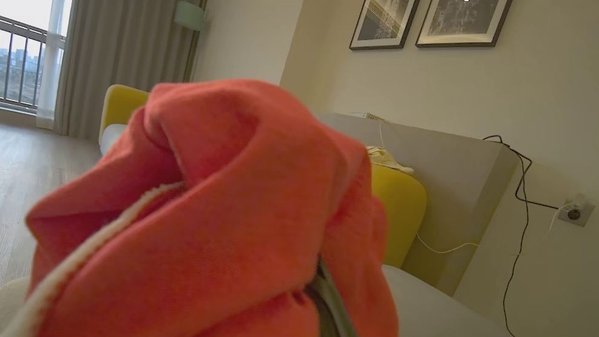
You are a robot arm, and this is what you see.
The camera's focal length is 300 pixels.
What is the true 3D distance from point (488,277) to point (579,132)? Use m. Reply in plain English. Roughly 0.67 m in a straight line.
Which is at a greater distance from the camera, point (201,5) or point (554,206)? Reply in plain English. Point (201,5) is further away.
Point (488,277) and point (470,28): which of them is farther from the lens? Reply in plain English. Point (470,28) is the more distant one.
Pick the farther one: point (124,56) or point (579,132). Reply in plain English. My answer is point (124,56).
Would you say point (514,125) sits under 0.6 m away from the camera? no
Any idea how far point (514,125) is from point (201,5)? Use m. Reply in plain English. Roughly 3.41 m in a straight line.
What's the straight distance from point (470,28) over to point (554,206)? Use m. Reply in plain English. Looks like 0.94 m.
